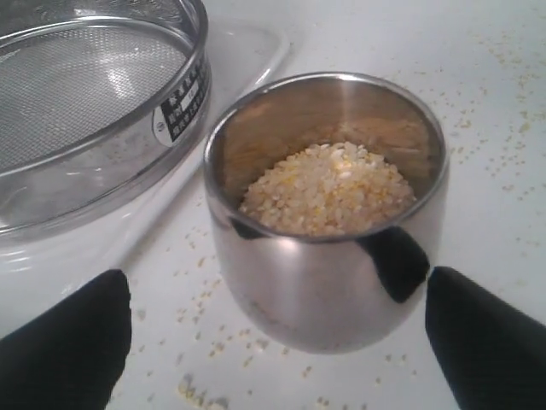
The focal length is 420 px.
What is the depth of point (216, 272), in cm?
18.0
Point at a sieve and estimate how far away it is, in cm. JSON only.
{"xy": [105, 80], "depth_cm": 28.5}
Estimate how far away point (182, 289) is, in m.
0.176
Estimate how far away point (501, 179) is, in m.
0.198
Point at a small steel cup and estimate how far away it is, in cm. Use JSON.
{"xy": [322, 294], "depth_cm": 11.1}
